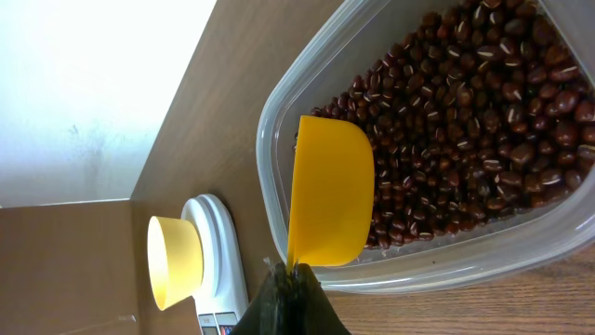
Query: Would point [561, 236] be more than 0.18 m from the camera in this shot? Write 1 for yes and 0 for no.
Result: 0
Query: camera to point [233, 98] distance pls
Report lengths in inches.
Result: Approximately 15.7 in.
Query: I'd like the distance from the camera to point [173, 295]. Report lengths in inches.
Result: Approximately 13.9 in.
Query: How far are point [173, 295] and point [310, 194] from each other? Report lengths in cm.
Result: Approximately 32.1 cm.
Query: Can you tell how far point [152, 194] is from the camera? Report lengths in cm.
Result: Approximately 81.5 cm.
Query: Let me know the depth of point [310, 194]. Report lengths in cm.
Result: Approximately 10.7 cm.
